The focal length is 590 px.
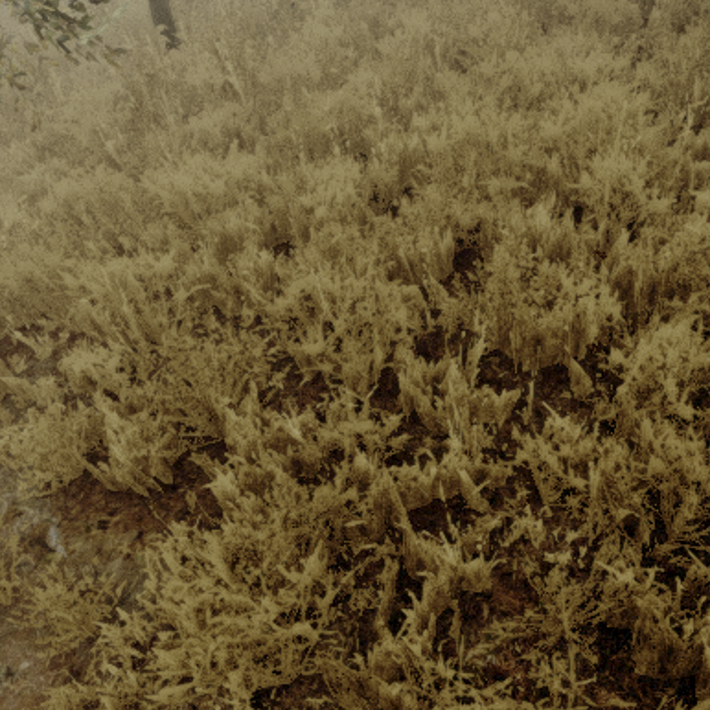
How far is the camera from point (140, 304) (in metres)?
3.60

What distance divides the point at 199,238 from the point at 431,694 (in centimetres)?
330

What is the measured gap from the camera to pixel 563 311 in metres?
2.94

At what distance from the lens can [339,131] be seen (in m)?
5.20

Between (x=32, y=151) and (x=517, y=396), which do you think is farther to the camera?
(x=32, y=151)

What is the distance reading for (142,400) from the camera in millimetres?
3257

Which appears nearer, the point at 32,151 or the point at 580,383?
the point at 580,383

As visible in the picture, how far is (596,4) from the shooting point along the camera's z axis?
563 cm

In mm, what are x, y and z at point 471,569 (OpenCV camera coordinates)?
(436, 811, 2178)

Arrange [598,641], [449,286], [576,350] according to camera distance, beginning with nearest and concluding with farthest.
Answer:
[598,641]
[576,350]
[449,286]

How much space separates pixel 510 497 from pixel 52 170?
210 inches

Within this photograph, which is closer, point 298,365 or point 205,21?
point 298,365

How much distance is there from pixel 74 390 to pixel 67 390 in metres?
0.04

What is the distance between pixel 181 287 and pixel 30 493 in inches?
56.9

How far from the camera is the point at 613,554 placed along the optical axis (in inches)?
92.1

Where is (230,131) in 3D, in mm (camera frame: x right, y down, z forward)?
(-1189, -2103, 5704)

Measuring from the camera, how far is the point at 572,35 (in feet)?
18.7

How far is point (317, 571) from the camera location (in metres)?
1.98

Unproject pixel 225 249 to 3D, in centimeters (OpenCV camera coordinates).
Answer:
(-97, -77, 439)

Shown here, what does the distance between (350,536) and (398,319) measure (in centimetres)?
103

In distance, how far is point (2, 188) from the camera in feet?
17.7

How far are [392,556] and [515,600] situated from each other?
54 centimetres

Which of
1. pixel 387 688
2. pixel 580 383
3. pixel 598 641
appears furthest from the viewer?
pixel 580 383
